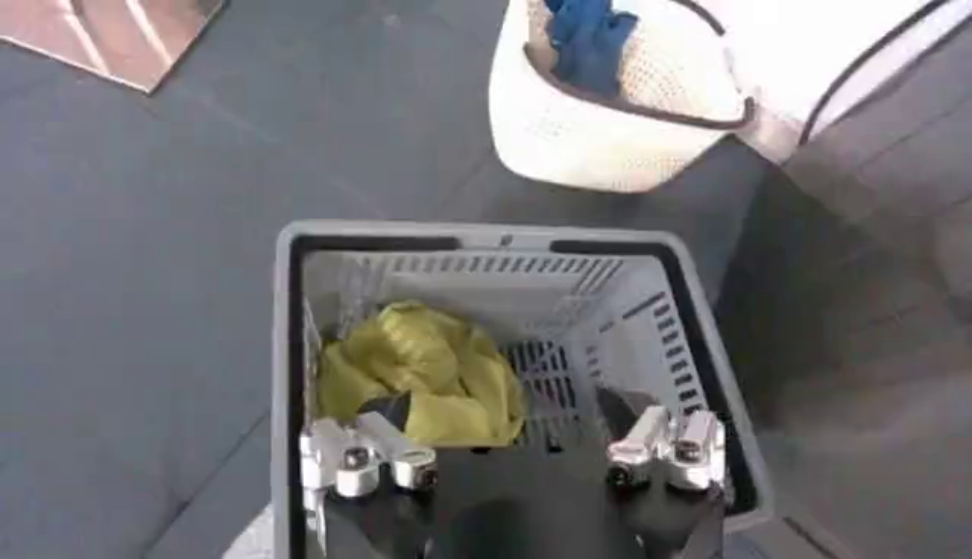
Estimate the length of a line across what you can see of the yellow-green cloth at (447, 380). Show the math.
Actual span ≈ 24.9 cm
Endpoints: (324, 347), (525, 402)
Span in pixels = √((525 − 324)² + (402 − 347)²) = 208 px
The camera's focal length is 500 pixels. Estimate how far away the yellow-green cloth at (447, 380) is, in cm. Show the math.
Distance = focal length × actual span ÷ span in pixels = 500 × 24.9 ÷ 208 = 59.9 cm
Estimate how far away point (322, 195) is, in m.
0.735
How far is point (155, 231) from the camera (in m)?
0.633
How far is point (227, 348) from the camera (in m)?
0.596
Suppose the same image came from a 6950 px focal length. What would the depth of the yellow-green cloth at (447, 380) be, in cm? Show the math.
Distance = focal length × actual span ÷ span in pixels = 6950 × 24.9 ÷ 208 = 832.0 cm
